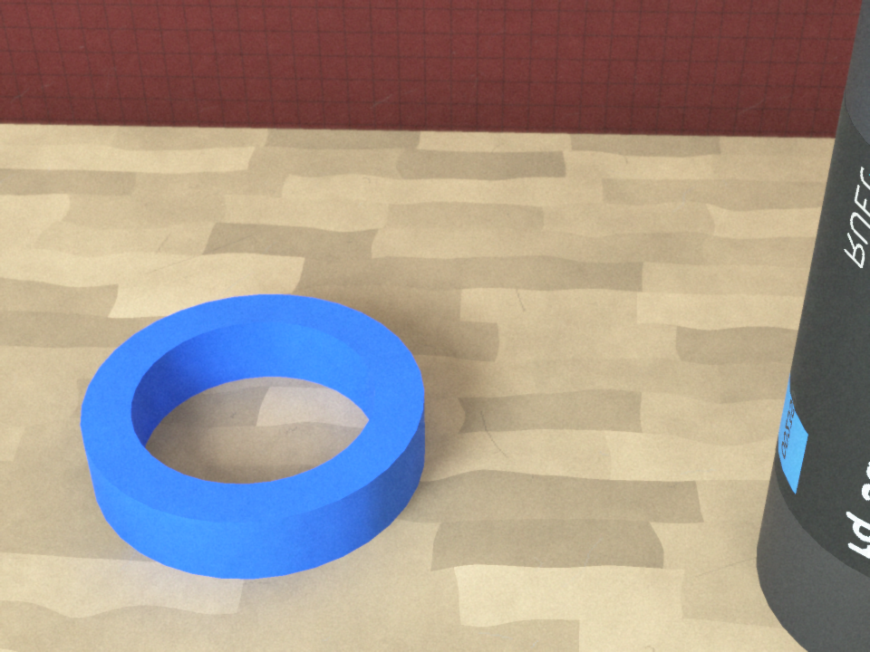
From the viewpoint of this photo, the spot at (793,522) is 0.382 metres away.
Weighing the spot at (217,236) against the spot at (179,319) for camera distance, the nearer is the spot at (179,319).
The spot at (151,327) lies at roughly 0.473 metres from the camera.
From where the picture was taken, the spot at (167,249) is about 0.549 metres away.
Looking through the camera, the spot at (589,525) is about 0.434 metres away.
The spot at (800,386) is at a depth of 0.365 metres.
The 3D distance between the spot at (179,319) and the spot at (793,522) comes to 0.212 metres.
